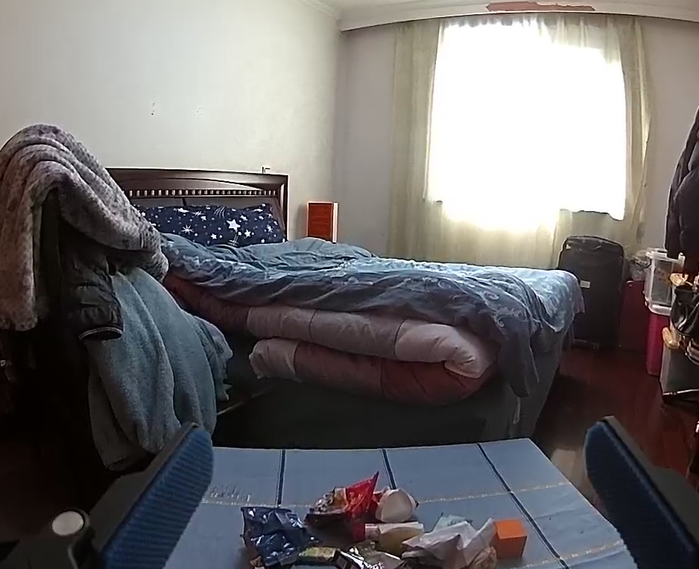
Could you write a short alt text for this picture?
A sunlit bedroom with an unmade bed and a pile of crumpled wrappers on a blue surface between two gripper fingers.
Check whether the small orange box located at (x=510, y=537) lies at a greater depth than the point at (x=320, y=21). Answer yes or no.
No
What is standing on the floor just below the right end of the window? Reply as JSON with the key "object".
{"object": "black suitcase"}
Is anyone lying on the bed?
No, nobody is lying on the bed.
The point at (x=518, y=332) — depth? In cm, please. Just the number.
82.1
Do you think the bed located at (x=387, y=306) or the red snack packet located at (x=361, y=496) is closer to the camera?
red snack packet
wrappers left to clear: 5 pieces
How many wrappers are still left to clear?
5 pieces
